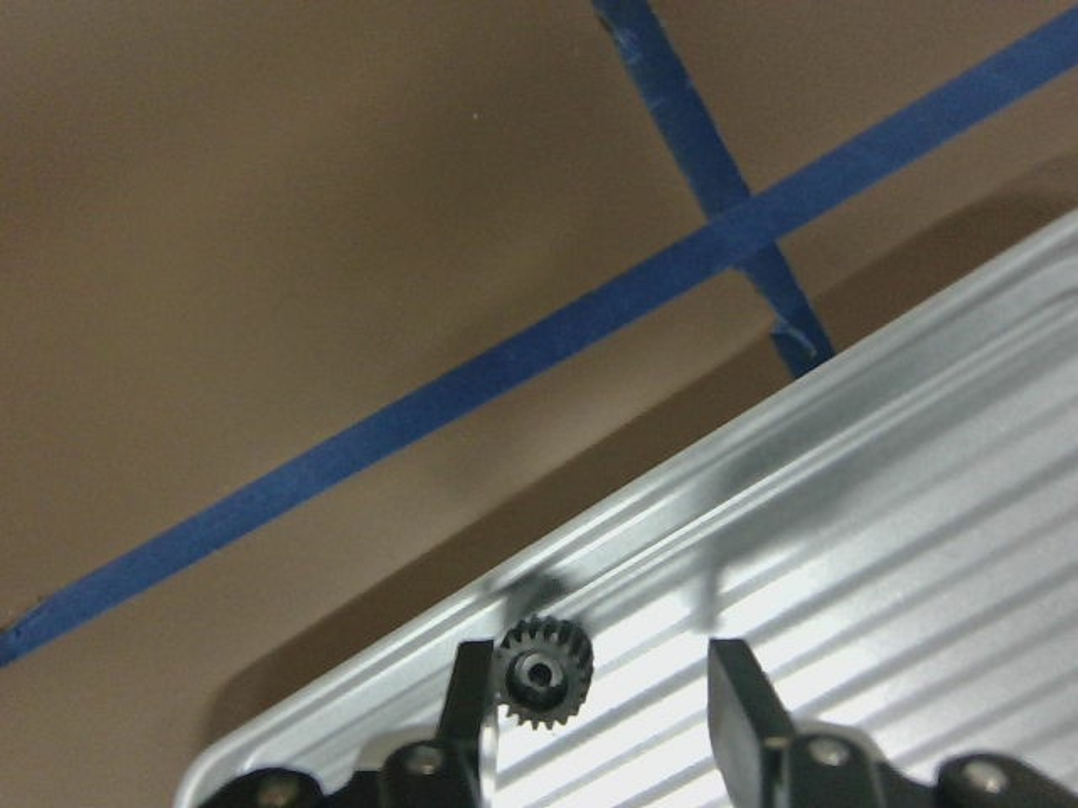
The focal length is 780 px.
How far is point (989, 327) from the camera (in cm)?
15.4
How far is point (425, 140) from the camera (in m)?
0.166
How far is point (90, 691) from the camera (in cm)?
19.6
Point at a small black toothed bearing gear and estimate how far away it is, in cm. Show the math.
Location: (544, 655)
Opposite edges: (544, 618), (544, 724)
Size in pixels = 724 - 618 = 106 px
Actual size ≈ 2.1 cm
Distance = focal length * actual size / size in pixels = 780 * 2.1 / 106 = 15.5 cm
